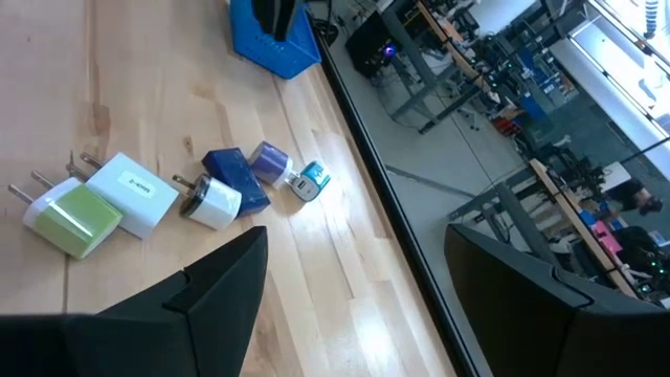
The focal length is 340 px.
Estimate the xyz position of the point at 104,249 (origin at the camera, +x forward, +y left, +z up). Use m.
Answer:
(0.206, 0.140, -0.039)

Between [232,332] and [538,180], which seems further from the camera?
[538,180]

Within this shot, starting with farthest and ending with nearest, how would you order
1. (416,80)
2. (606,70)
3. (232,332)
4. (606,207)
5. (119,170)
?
(606,70)
(416,80)
(606,207)
(119,170)
(232,332)

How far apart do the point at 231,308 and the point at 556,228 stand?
334.1 cm

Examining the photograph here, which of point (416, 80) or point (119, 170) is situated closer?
point (119, 170)

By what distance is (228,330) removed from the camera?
7.6 cm

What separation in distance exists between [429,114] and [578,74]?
7.732 ft

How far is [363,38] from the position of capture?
11.439ft

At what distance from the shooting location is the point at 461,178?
386.3cm

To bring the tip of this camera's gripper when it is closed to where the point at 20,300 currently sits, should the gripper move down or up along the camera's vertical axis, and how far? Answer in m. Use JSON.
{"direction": "down", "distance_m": 0.039}

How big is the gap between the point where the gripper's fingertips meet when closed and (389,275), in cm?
30.9

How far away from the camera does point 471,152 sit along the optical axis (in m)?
4.670

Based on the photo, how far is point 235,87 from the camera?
15.58 inches

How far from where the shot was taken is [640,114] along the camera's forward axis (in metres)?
4.056

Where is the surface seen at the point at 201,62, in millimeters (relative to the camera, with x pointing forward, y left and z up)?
(378, 147, 138)

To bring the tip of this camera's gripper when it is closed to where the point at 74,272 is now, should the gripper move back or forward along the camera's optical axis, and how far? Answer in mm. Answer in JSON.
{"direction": "forward", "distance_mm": 81}

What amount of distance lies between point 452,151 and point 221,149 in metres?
4.233

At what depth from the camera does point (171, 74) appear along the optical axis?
0.334m

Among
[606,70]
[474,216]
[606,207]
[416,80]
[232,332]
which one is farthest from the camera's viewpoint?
[606,70]

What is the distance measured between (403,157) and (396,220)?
264.5 centimetres

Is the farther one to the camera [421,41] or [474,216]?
[421,41]

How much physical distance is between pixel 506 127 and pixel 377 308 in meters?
5.166

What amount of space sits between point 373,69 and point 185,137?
11.459 ft

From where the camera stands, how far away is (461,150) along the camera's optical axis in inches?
178.07

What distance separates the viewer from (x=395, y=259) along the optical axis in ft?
1.411

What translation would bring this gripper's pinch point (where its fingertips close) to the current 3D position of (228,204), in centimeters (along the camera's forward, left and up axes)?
(14.7, 8.9, 0.4)

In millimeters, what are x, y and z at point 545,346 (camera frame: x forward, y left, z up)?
(65, -41, -31)
